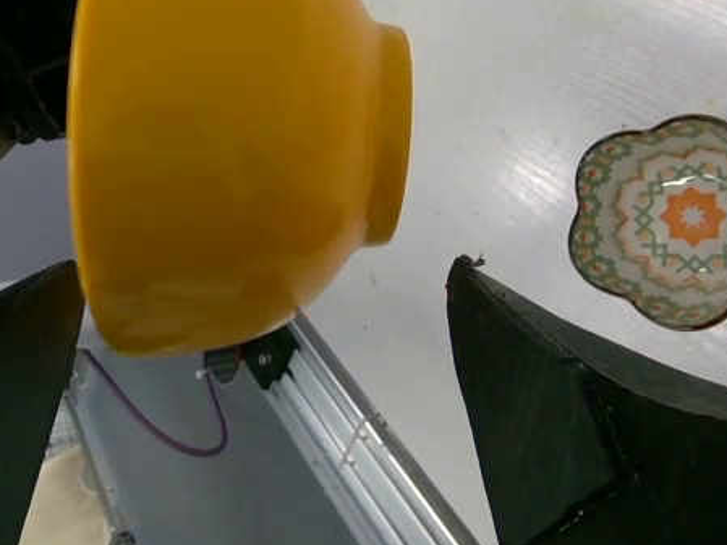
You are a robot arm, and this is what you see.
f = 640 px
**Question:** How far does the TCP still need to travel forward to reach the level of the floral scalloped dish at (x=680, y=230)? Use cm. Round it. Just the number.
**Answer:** 11

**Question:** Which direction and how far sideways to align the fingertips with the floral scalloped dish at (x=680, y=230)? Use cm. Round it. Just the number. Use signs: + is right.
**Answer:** 20

